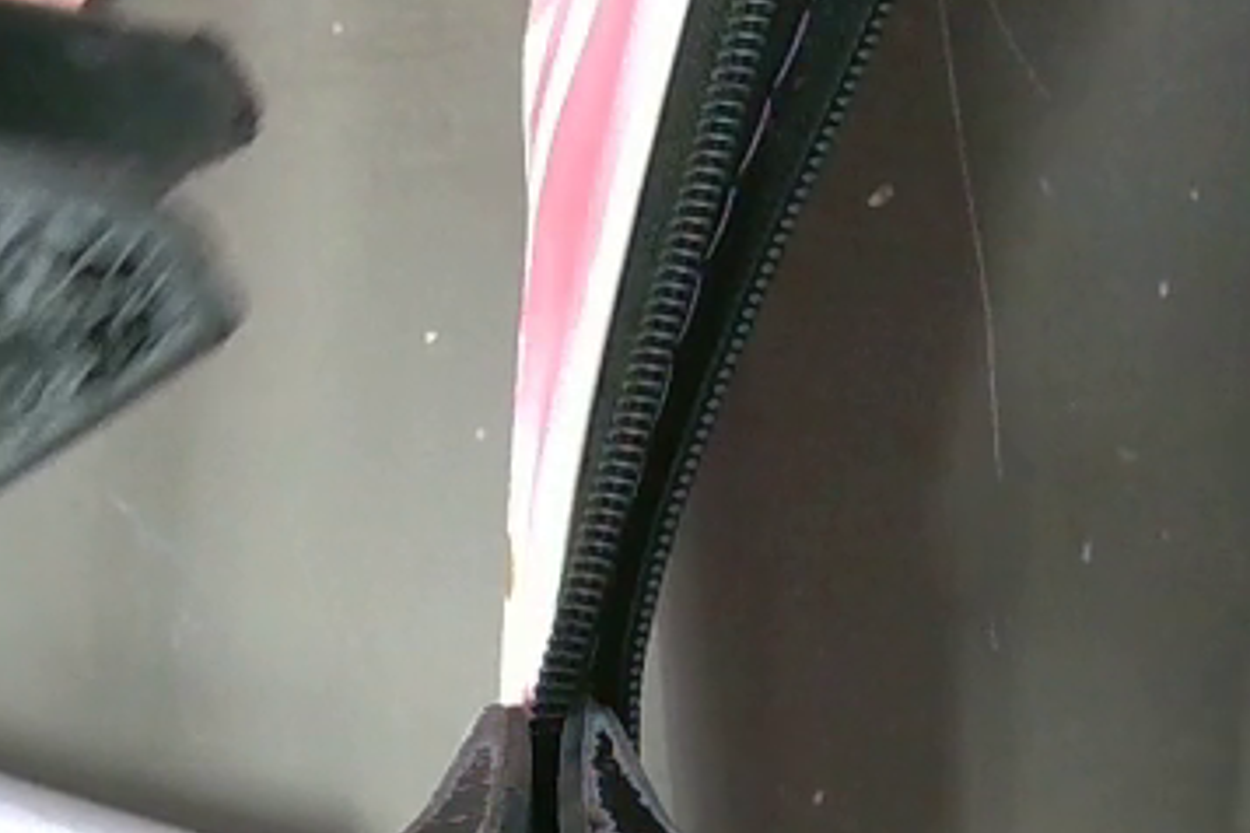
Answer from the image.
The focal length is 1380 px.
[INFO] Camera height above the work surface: 9.5 inches
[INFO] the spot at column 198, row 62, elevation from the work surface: 5.8 inches
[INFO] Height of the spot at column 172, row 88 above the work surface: 5.9 inches
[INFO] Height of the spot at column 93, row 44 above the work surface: 6.3 inches
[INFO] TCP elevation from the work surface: 5.4 inches
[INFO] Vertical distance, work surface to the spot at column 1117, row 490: 0.0 inches
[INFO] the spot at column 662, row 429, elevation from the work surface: 5.5 inches
